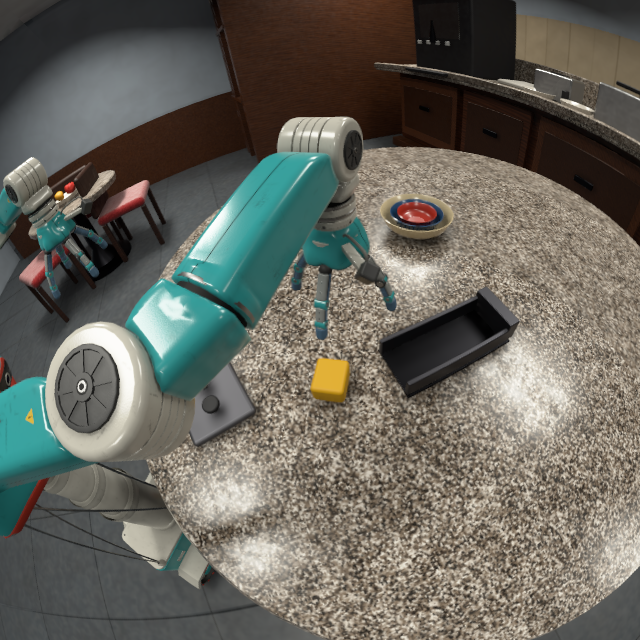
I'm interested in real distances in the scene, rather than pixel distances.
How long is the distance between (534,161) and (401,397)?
2290 mm

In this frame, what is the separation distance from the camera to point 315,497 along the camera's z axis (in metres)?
0.444

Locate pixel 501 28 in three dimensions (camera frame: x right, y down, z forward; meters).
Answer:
(1.519, -2.439, 1.455)

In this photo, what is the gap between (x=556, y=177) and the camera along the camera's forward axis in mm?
1597

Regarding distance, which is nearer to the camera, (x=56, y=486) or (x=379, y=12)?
(x=56, y=486)

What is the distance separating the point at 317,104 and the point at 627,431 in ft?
12.417

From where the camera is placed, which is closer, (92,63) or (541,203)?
(541,203)

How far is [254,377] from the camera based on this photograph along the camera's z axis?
607 millimetres

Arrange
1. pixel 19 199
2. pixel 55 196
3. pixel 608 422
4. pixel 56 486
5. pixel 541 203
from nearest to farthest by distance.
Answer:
pixel 19 199
pixel 608 422
pixel 56 486
pixel 541 203
pixel 55 196

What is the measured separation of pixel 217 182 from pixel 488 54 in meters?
3.095

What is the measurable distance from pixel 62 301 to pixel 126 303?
3.418 ft

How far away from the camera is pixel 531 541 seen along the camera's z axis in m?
0.325

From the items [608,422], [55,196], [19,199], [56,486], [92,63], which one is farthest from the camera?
[92,63]

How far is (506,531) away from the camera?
0.349 metres

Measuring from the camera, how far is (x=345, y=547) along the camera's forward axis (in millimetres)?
385

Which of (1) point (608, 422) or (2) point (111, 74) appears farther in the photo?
(2) point (111, 74)

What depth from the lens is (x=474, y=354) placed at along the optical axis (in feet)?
1.749

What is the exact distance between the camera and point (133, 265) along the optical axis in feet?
7.874

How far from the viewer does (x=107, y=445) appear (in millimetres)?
141

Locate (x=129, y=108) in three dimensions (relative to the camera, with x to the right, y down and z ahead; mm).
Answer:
(-2502, -2778, 2885)

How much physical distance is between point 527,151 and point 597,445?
2301mm

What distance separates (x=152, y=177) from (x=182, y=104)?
112.9 cm

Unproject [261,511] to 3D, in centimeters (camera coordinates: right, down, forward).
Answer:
(-9.5, 31.2, 43.6)
